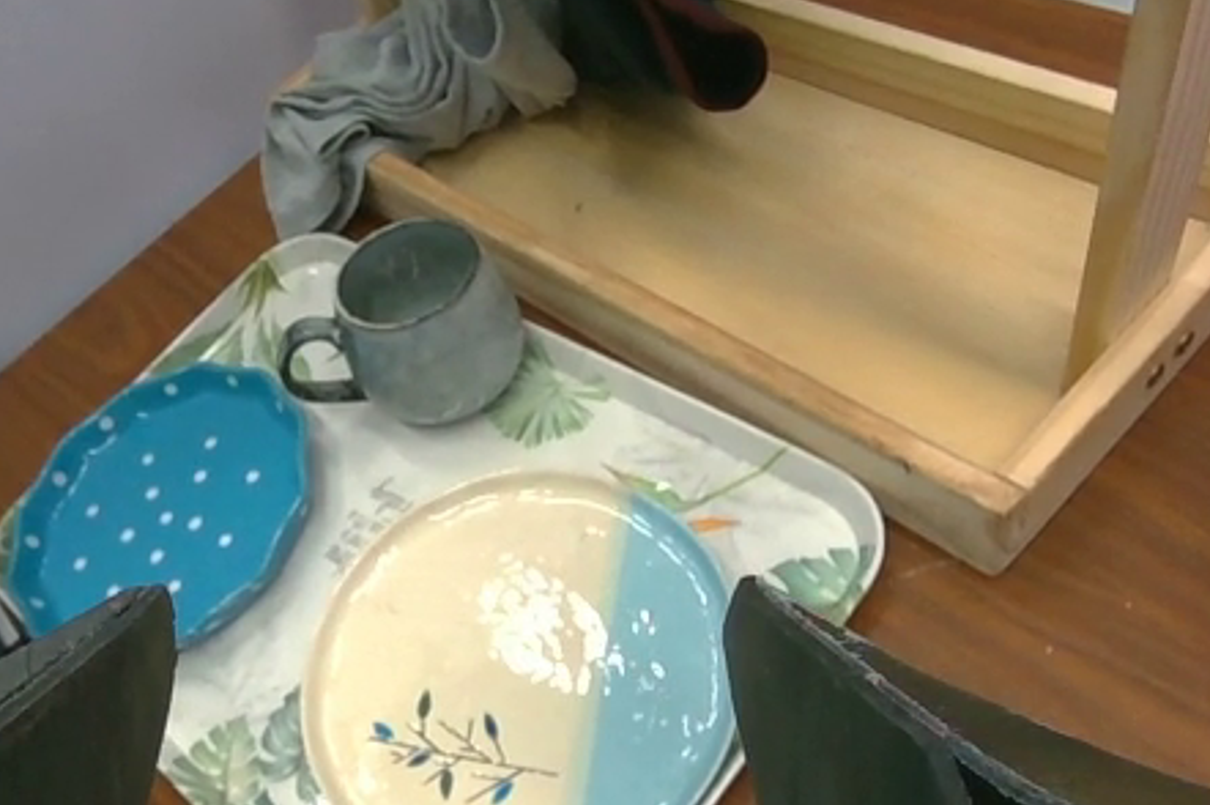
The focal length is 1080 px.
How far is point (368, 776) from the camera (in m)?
0.494
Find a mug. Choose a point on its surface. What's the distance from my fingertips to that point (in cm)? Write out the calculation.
Where the fingertips would meet: pixel (446, 606), depth ≈ 14.9 cm
Mug: pixel (425, 329), depth ≈ 53.1 cm
Ahead = object depth - fingertip depth = 53.1 - 14.9 = 38.2 cm
Right of the fingertips ≈ -1.4 cm
Down from the fingertips ≈ -9.0 cm
Distance = √(ahead² + right² + down²) = √(38.2² + (-1.4)² + (-9.0)²) = 39.3 cm
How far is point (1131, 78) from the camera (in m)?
0.355
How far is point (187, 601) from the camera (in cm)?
58.1
